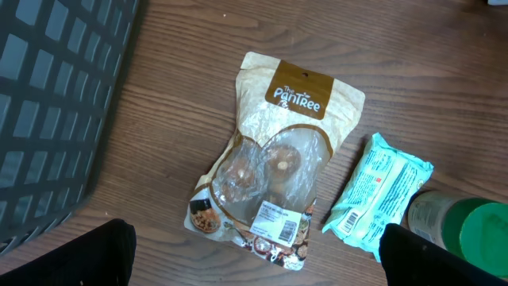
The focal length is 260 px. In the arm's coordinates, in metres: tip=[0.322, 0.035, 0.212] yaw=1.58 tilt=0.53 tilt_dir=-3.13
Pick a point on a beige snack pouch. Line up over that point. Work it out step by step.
Beige snack pouch: at (298, 107)
Spot straight below the gripper: (254, 187)
Gap right in the picture ~ 0.049 m
Gap up in the picture ~ 0.088 m
Picture right, in the arm's axes = (cos(yaw), sin(yaw)) = (cos(1.58), sin(1.58)) = (-0.009, 1.000)
Picture up, in the arm's axes = (-sin(yaw), cos(yaw)) = (-1.000, -0.009)
Move = gap right * picture right + gap up * picture up = 0.049 * (-0.009, 1.000) + 0.088 * (-1.000, -0.009) = (-0.088, 0.048) m
New position = tip + move = (0.322, 0.035) + (-0.088, 0.048) = (0.234, 0.083) m
Distance to move = sqrt((-0.088)**2 + 0.048**2) = 0.100 m
Lined up already (within 0.02 m)? 0.100 >= 0.02, so no
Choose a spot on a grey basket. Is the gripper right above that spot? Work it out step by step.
Grey basket: at (66, 44)
Spot straight below the gripper: (254, 187)
Gap right in the picture ~ -0.142 m
Gap up in the picture ~ 0.115 m
Picture right, in the arm's axes = (cos(yaw), sin(yaw)) = (cos(1.58), sin(1.58)) = (-0.009, 1.000)
Picture up, in the arm's axes = (-sin(yaw), cos(yaw)) = (-1.000, -0.009)
Move = gap right * picture right + gap up * picture up = -0.142 * (-0.009, 1.000) + 0.115 * (-1.000, -0.009) = (-0.114, -0.143) m
New position = tip + move = (0.322, 0.035) + (-0.114, -0.143) = (0.208, -0.108) m
Distance to move = sqrt((-0.114)**2 + (-0.143)**2) = 0.183 m
Lined up (within 0.02 m)? 0.183 >= 0.02, so no
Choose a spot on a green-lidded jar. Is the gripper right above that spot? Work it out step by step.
Green-lidded jar: at (459, 222)
Spot straight below the gripper: (254, 187)
Gap right in the picture ~ 0.184 m
Gap up in the picture ~ -0.026 m
Picture right, in the arm's axes = (cos(yaw), sin(yaw)) = (cos(1.58), sin(1.58)) = (-0.009, 1.000)
Picture up, in the arm's axes = (-sin(yaw), cos(yaw)) = (-1.000, -0.009)
Move = gap right * picture right + gap up * picture up = 0.184 * (-0.009, 1.000) + (-0.026) * (-1.000, -0.009) = (0.024, 0.184) m
New position = tip + move = (0.322, 0.035) + (0.024, 0.184) = (0.346, 0.219) m
Distance to move = sqrt(0.024**2 + 0.184**2) = 0.186 m
Lined up (within 0.02 m)? 0.186 >= 0.02, so no
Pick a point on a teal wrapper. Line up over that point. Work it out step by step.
Teal wrapper: at (392, 173)
Spot straight below the gripper: (254, 187)
Gap right in the picture ~ 0.152 m
Gap up in the picture ~ 0.016 m
Picture right, in the arm's axes = (cos(yaw), sin(yaw)) = (cos(1.58), sin(1.58)) = (-0.009, 1.000)
Picture up, in the arm's axes = (-sin(yaw), cos(yaw)) = (-1.000, -0.009)
Move = gap right * picture right + gap up * picture up = 0.152 * (-0.009, 1.000) + 0.016 * (-1.000, -0.009) = (-0.017, 0.152) m
New position = tip + move = (0.322, 0.035) + (-0.017, 0.152) = (0.305, 0.187) m
Distance to move = sqrt((-0.017)**2 + 0.152**2) = 0.153 m
Lined up already (within 0.02 m)? 0.153 >= 0.02, so no
